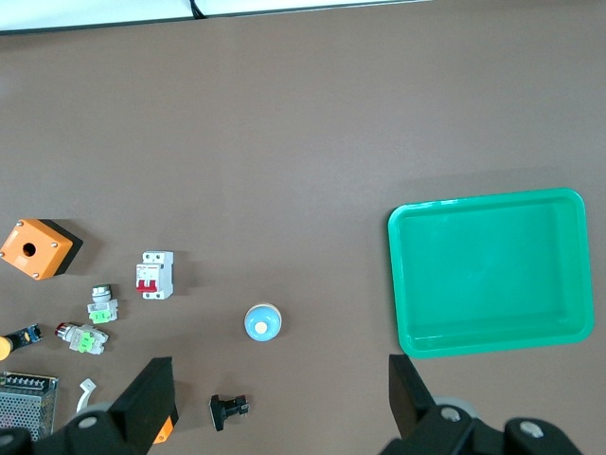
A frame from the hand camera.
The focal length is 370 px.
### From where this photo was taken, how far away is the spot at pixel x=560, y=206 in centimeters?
It's about 63.3 centimetres away.

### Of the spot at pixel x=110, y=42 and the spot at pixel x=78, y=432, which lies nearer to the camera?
The spot at pixel x=78, y=432.

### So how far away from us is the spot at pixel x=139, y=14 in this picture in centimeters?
Somewhere near 62.8 centimetres.

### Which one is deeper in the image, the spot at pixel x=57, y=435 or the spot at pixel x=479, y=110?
That would be the spot at pixel x=479, y=110.

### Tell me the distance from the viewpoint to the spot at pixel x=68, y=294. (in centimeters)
Estimated at 64.9 centimetres.

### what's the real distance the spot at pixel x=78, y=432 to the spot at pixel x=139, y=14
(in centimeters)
Approximately 71.6 centimetres.

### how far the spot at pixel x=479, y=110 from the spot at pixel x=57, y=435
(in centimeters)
Estimated: 70.1 centimetres.

